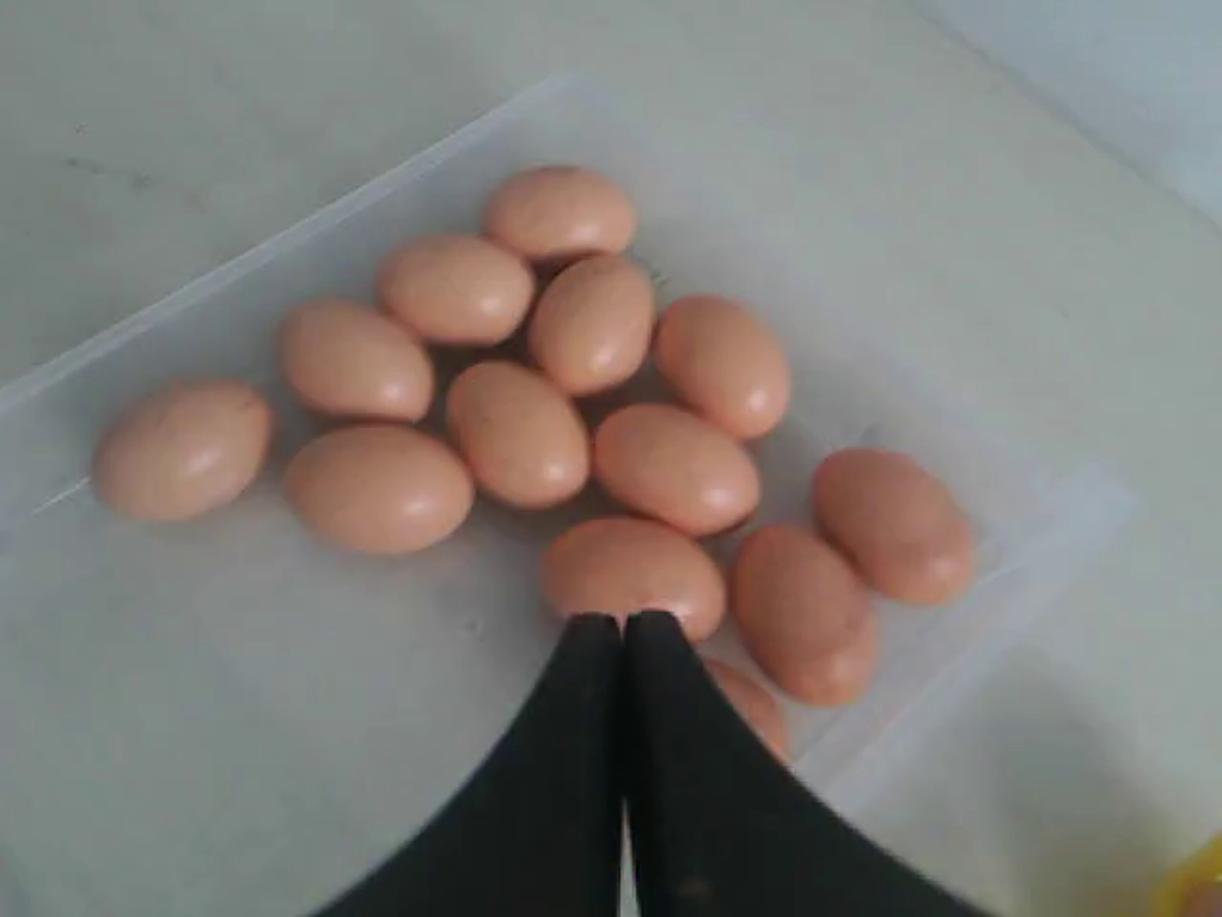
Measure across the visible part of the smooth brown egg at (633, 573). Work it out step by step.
Actual span ≈ 5.7 cm
Edge pixels: (543, 559), (724, 588)
Span in the image = sqrt((724 - 543)^2 + (588 - 559)^2) = 183 px
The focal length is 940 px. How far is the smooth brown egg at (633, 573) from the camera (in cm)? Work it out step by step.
Distance = focal length * actual span / span in the image = 940 * 5.7 / 183 = 29.3 cm
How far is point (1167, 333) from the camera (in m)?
0.417
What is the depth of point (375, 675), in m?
0.312
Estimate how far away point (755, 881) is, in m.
0.064
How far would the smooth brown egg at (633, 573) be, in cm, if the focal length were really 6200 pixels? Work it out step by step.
Distance = focal length * actual span / span in the image = 6200 * 5.7 / 183 = 193.1 cm
